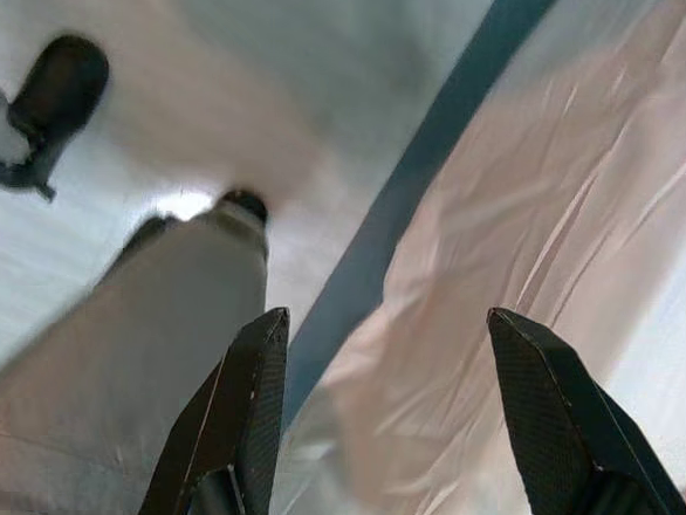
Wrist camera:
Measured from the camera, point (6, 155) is 52.3 cm away.
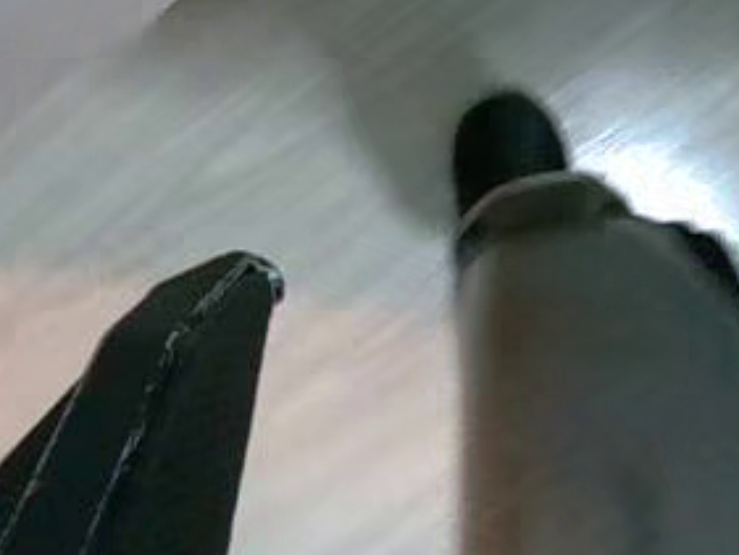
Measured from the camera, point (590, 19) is 58.5 cm away.
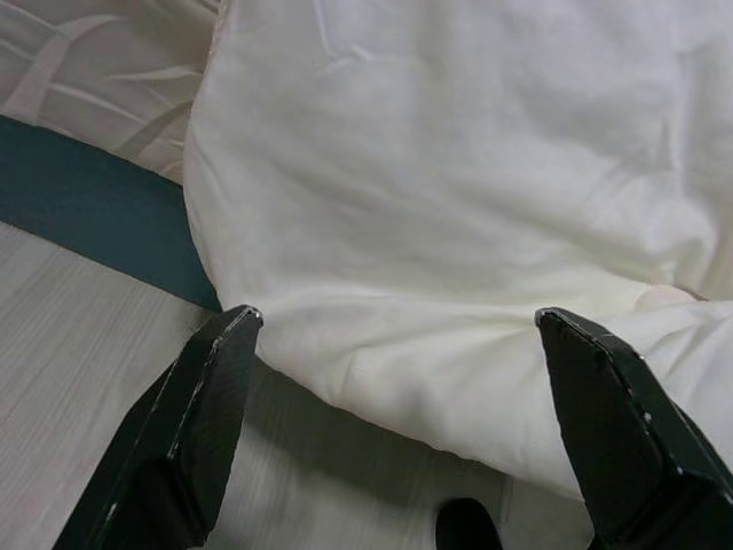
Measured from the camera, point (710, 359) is 18.9 cm away.
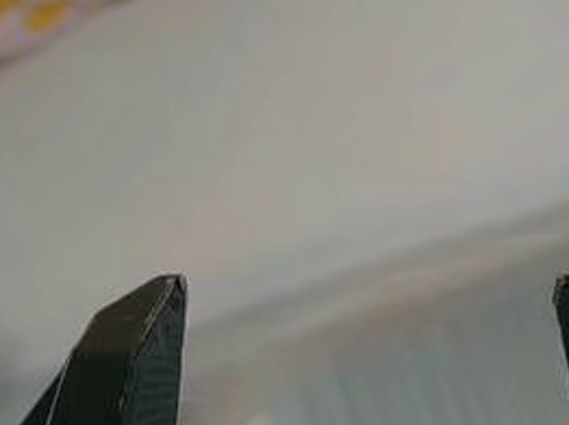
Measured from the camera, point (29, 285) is 33.3 cm away.
